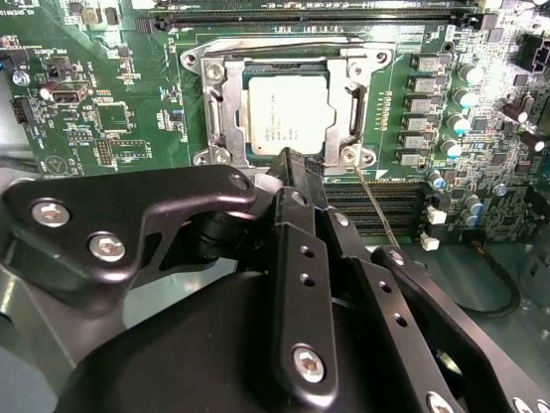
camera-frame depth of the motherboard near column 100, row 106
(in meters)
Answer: 0.204m
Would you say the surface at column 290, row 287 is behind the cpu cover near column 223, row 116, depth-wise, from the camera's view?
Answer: no
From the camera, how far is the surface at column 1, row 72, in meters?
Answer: 0.196m
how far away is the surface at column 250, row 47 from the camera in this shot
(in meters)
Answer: 0.186m
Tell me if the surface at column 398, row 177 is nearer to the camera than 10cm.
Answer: no
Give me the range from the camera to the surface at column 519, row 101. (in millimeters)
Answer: 205mm
